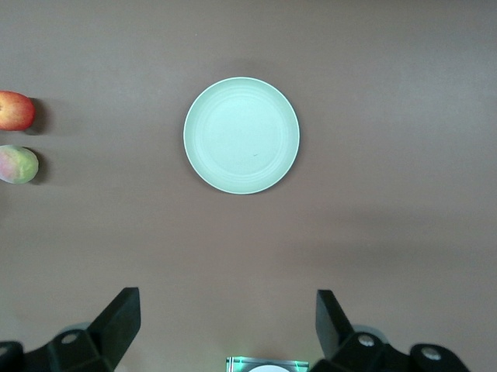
(1) How far does the camera sit from the green plate?
Solution: approximately 23.6 inches
(2) Is the green plate more than 5.5 inches wide, edge to edge? (Y/N)
Solution: Y
